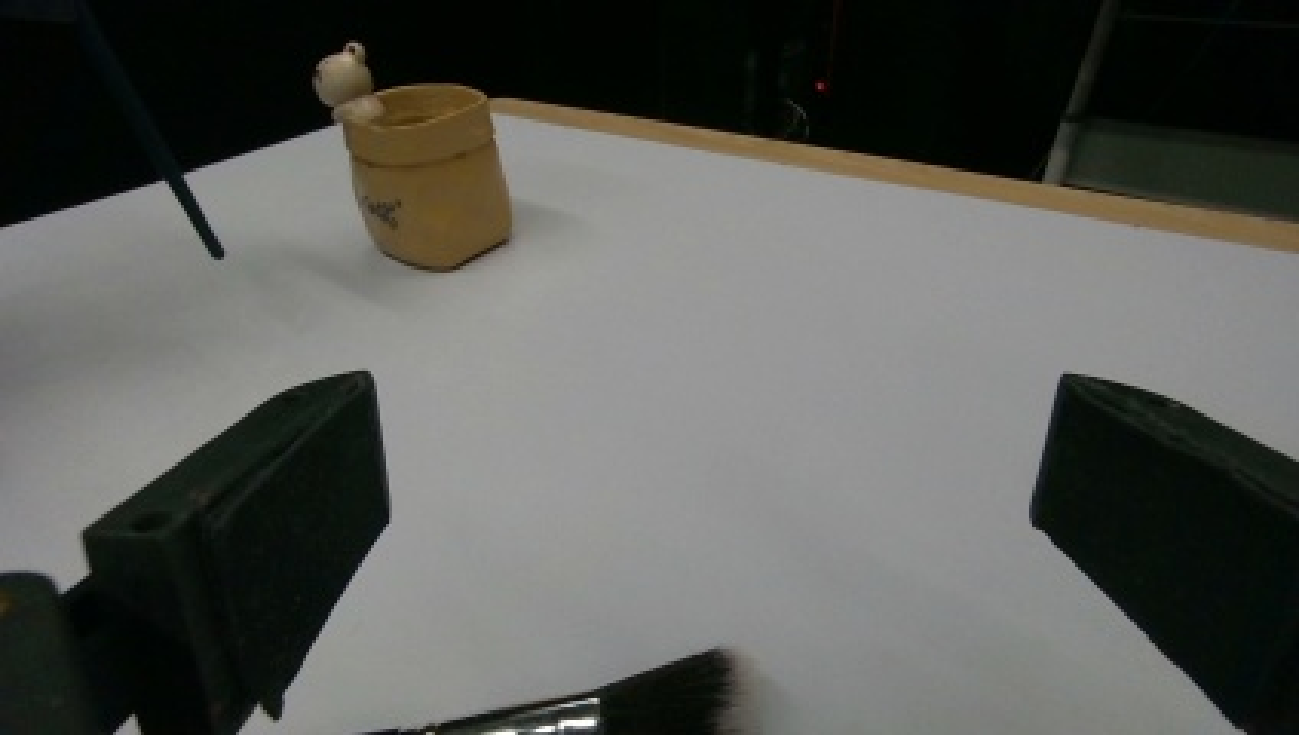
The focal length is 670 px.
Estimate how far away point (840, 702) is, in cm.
15.6
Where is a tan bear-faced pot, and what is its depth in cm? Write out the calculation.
Location: (427, 173)
Endpoints: (353, 175), (491, 125)
Size in the image = sqrt((491 - 353)^2 + (175 - 125)^2) = 147 px
Actual size ≈ 7.5 cm
Distance from the camera = focal length * actual size / size in the image = 670 * 7.5 / 147 = 34.2 cm
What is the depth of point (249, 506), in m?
0.063
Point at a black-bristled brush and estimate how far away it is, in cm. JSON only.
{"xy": [644, 699], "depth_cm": 14.6}
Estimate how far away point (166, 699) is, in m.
0.059
